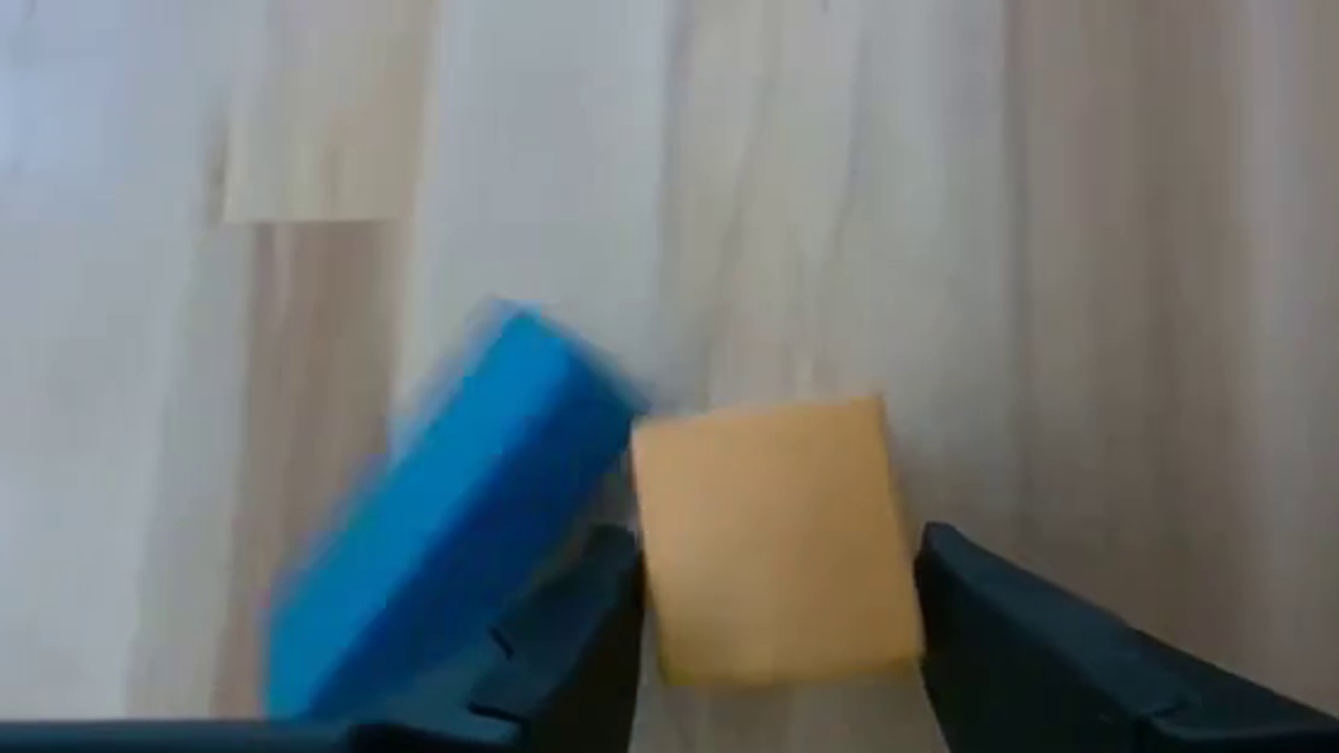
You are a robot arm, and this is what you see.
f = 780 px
- At what distance from the camera does the blue block located at 466,512 appear?
- 10.2 cm
- Width across the orange block located at 773,520, please.
- 3.0 cm
- camera to the orange block located at 773,520 distance pls
- 9.0 cm
